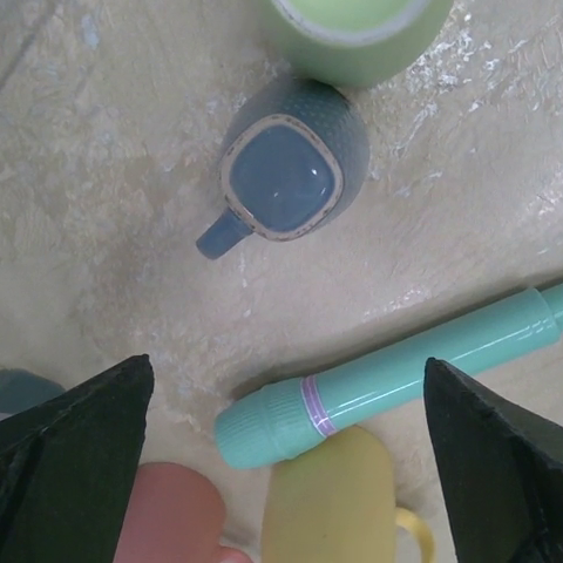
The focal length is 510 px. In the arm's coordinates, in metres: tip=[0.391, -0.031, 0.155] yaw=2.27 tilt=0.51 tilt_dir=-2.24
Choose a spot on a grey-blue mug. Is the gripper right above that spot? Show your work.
Grey-blue mug: pixel (285, 176)
Where the gripper would land: (326, 242)
Error right in the picture ≈ -0.008 m
Error up in the picture ≈ 0.049 m
Picture right, in the arm's axes = (cos(yaw), sin(yaw)) = (cos(2.27), sin(2.27)) = (-0.644, 0.765)
Picture up, in the arm's axes = (-sin(yaw), cos(yaw)) = (-0.765, -0.644)
Move = error right * picture right + error up * picture up = -0.008 * (-0.644, 0.765) + 0.049 * (-0.765, -0.644) = (-0.032, -0.038) m
Target = tip + move = (0.391, -0.031) + (-0.032, -0.038) = (0.359, -0.069) m
Length of the move = sqrt((-0.032)^2 + (-0.038)^2) = 0.050 m
Lined up (within 0.02 m)? 0.050 >= 0.02, so no
